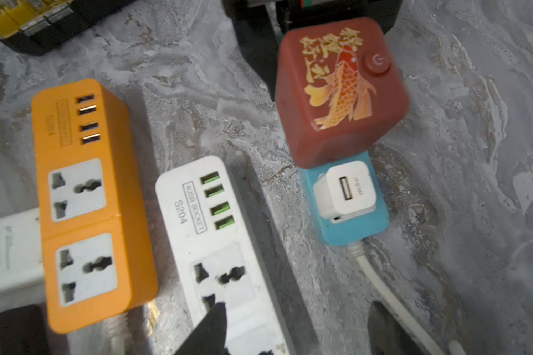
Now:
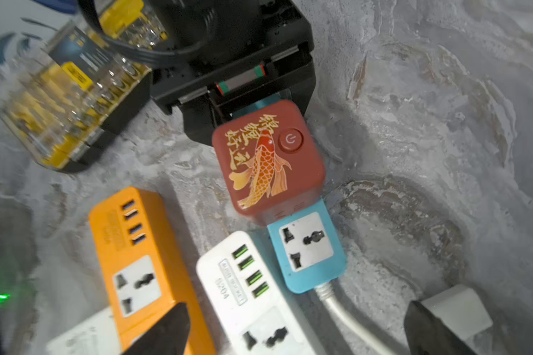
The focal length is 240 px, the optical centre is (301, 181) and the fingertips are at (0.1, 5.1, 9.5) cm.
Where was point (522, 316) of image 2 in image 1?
[477, 304]
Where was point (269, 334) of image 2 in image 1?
[224, 270]
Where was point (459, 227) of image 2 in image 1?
[437, 210]
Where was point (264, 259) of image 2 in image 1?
[236, 191]
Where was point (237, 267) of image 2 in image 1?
[203, 194]
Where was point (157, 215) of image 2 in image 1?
[119, 121]
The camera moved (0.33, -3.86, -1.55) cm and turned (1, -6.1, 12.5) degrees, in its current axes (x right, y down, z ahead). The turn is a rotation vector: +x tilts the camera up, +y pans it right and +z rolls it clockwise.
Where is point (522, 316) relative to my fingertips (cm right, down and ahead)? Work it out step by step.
In image 1: (477, 304)
Lens distortion: small
Without the rotation = (477, 304) rotated by (-1, 6.1, -12.5) degrees = (548, 273)
Disparity in y = 273 - 316 = -43 px
Pixels from centre = 273 - 181 = 92 px
Depth = (focal length * move down - pixels from centre * move ahead) / disparity = (240 * (-3.86) - 92 * (-1.55)) / (-43) = (-926.4 - (-142.6)) / (-43) = -783.8 / (-43) = 18.2 cm
Right of the camera ≈ 16.8 cm
Down from the camera ≈ 9.6 cm
From the fingertips = (right, down, depth) - fingertips = (16.8, 9.6, 18.2) - (0.1, 5.1, 9.5) = (16.7, 4.5, 8.7) cm
Would the fingertips close on that exact spot? no
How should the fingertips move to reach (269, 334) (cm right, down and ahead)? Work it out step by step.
In image 1: (224, 270)
Lens distortion: small, but non-square pixels can throw off triangulation
Estimated depth ≈ 17.2 cm
Right of the camera ≈ -2.3 cm
Down from the camera ≈ 10.3 cm
From the fingertips = (right, down, depth) - fingertips = (-2.3, 10.3, 17.2) - (0.1, 5.1, 9.5) = (-2.4, 5.2, 7.7) cm
Would the fingertips close on that exact spot? no
